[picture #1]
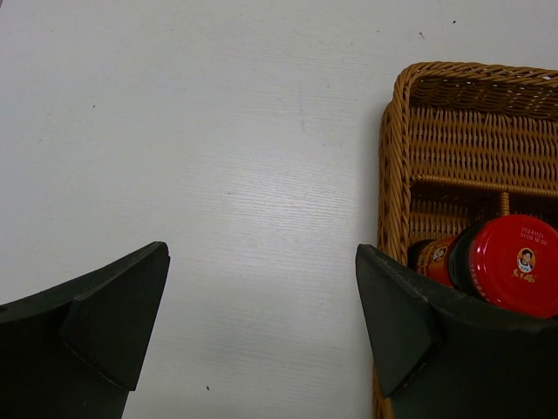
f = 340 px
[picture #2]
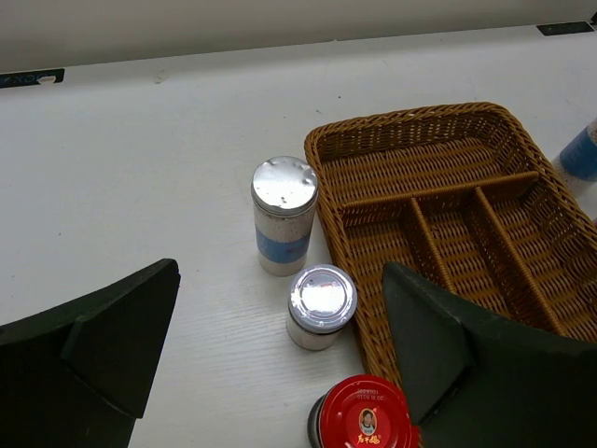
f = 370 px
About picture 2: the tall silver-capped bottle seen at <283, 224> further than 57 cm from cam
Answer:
no
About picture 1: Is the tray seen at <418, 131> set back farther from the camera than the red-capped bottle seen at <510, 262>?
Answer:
yes
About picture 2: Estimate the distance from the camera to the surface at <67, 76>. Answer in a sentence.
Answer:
From where the picture was taken, the surface at <67, 76> is about 59.0 cm away.
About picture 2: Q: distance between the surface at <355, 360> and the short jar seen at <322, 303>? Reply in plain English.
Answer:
Straight-line distance, the surface at <355, 360> to the short jar seen at <322, 303>: 10.8 cm.
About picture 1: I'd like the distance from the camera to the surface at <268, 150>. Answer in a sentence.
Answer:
From the lens, the surface at <268, 150> is about 37.4 cm away.
